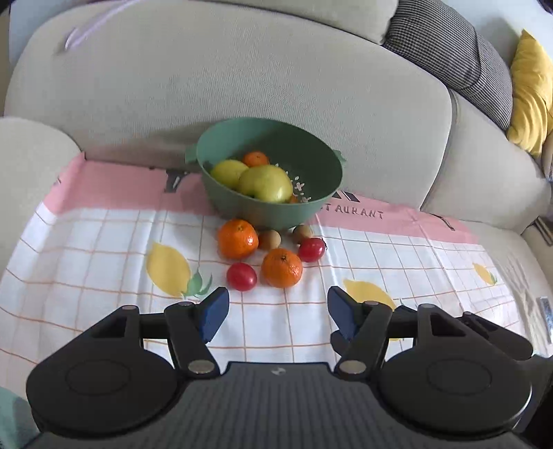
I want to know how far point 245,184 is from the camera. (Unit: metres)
0.279 m.

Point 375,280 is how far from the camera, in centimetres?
33.1 cm.

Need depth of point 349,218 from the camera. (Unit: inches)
16.1 in.

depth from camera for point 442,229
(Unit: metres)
0.484 m.

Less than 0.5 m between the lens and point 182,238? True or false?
True.

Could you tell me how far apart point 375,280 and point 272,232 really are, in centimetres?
15.6 cm.

